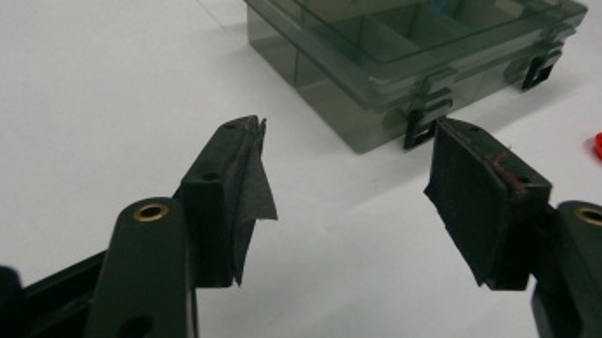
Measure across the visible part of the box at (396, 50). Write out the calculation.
Physical span ≈ 19.8 cm
Edges: (274, 67), (574, 27)
Apparent span = √((574 - 274)² + (67 - 27)²) = 303 px
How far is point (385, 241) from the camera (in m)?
0.164
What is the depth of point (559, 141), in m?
0.229
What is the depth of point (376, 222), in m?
0.171
